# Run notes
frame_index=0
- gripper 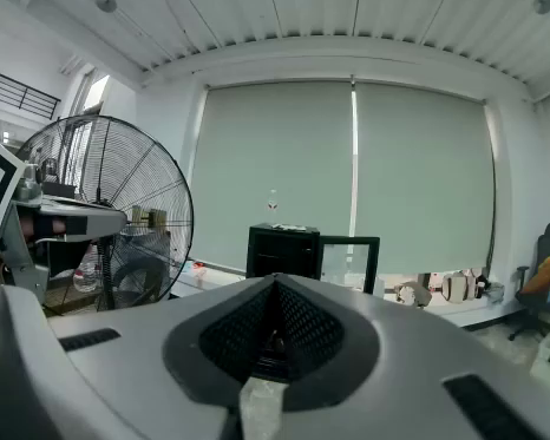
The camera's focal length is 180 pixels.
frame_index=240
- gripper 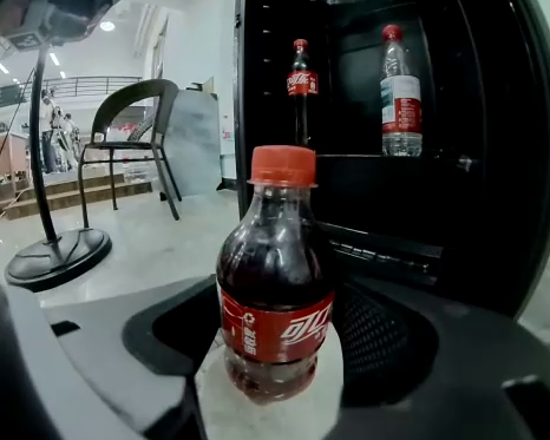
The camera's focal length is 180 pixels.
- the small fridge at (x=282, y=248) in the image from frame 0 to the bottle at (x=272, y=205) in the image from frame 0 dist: 0.28 m
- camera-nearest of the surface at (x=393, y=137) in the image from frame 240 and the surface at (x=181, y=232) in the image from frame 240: the surface at (x=393, y=137) in the image from frame 240
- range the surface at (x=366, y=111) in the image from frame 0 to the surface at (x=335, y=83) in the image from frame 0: 0.47 m
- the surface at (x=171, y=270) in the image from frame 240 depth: 0.43 m
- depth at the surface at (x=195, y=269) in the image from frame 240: 0.44 m
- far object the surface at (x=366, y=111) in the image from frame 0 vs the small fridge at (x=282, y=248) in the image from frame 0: the surface at (x=366, y=111) in the image from frame 0
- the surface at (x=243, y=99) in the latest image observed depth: 0.26 m
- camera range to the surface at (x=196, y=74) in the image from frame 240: 1.47 m
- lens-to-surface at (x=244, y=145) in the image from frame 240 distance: 0.29 m
